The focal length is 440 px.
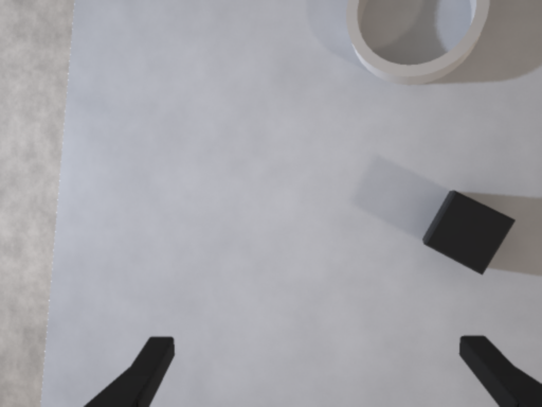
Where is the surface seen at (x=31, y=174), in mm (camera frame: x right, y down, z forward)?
(-721, -88, 1322)

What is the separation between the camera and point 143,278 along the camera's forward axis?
0.39m

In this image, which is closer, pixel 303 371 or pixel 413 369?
pixel 413 369

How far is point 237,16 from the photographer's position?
359 mm

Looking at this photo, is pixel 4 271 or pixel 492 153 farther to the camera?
pixel 4 271

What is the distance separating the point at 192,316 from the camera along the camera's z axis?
14.81 inches

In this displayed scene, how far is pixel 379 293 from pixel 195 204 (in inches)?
6.54

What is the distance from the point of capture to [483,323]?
307mm

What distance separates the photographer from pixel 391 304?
0.33 m

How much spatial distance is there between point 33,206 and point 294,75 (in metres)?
1.23

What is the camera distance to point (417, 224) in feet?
1.05

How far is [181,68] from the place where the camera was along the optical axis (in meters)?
0.38

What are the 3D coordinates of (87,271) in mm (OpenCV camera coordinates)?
(-171, 63, 409)

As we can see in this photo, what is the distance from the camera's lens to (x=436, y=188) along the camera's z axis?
1.032ft

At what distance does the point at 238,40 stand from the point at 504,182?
22.8 cm

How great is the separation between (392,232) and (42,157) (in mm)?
1258

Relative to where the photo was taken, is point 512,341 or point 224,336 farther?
point 224,336

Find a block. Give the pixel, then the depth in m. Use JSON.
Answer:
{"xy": [467, 231], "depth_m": 0.273}
